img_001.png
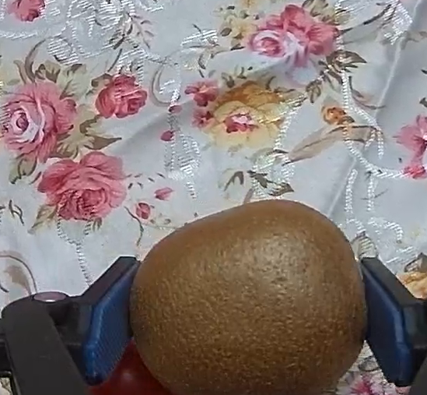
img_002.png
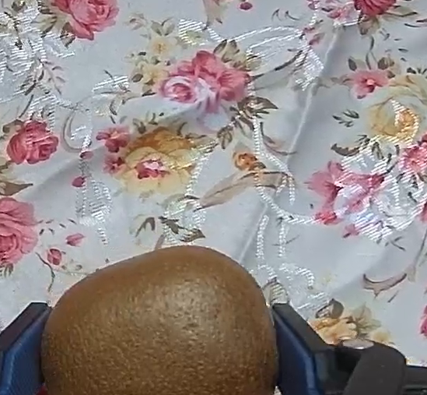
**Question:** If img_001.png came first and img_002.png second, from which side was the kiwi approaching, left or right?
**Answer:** right

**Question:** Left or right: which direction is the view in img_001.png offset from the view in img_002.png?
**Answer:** left

